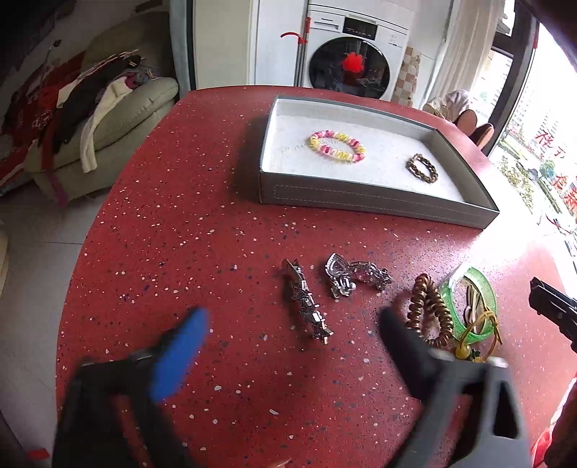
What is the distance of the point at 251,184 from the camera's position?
0.685 feet

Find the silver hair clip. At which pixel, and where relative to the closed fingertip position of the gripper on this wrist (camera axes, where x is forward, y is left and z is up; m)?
[305, 303], offset (0.008, -0.010, -0.002)

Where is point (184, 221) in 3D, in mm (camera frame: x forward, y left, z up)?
(179, 93, 22)

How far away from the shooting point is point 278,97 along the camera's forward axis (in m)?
0.281

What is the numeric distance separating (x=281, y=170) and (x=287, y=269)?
0.111 metres

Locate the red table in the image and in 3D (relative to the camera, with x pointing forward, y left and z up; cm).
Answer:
[180, 234], at (17.1, 9.3, 1.0)

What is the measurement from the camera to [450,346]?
0.425 feet

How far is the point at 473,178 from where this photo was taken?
0.229 metres

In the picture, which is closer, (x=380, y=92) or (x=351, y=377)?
(x=351, y=377)

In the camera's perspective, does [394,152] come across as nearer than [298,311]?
No

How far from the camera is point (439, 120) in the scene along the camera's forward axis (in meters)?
0.450

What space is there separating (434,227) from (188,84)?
1.170m

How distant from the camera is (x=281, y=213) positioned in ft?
0.622

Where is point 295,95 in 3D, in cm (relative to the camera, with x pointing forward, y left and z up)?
(38.2, -1.0, 31.0)

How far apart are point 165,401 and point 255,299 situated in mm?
97

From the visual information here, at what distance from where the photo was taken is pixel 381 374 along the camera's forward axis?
0.121 meters

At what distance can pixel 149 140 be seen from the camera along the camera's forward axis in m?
0.260

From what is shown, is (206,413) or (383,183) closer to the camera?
(206,413)

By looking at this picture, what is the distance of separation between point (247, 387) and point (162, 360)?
0.071 m
